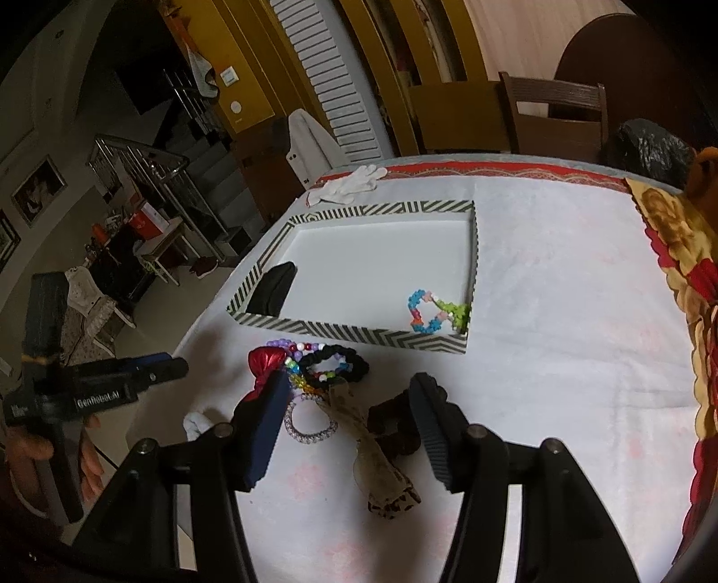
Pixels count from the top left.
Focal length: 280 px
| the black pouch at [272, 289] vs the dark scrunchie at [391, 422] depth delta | 14.5 centimeters |
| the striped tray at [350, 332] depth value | 28.8 centimeters |
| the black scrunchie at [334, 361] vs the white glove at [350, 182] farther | the white glove |
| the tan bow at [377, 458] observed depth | 19.1 centimeters |
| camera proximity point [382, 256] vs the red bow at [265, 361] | the red bow at [265, 361] |
